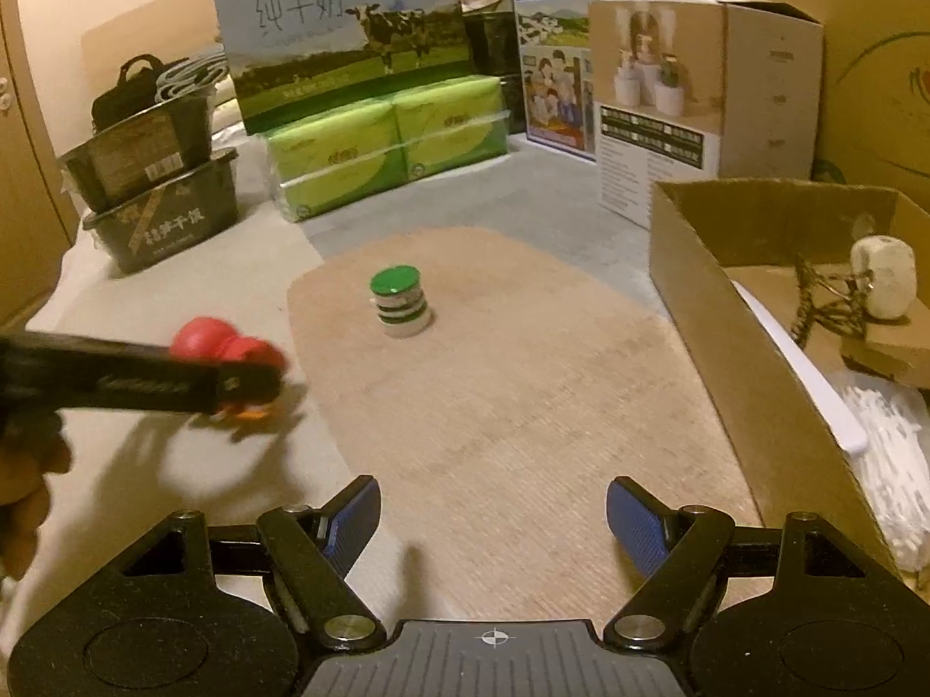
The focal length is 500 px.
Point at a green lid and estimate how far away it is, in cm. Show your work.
Position in the image: (394, 280)
Edge pixels: (370, 286), (420, 274)
Apparent span = √((420 - 370)² + (286 - 274)²) = 51 px
Actual span ≈ 3.0 cm
Depth = focal length × actual span / apparent span = 500 × 3.0 / 51 = 29.4 cm
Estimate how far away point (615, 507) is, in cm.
12.6
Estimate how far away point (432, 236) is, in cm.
39.2
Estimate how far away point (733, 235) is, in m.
0.29
